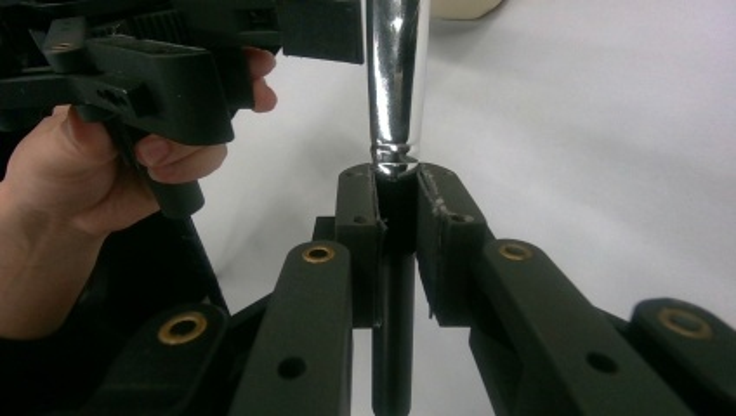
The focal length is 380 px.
the black handle located at (x=393, y=286) range from camera ... 91 millimeters
the silver ferrule located at (x=393, y=78) depth estimate ... 78 millimeters
measured depth of the spot at pixel (x=446, y=361) ... 177 millimeters
the spot at pixel (x=282, y=184) distance from viewpoint ... 337 millimeters
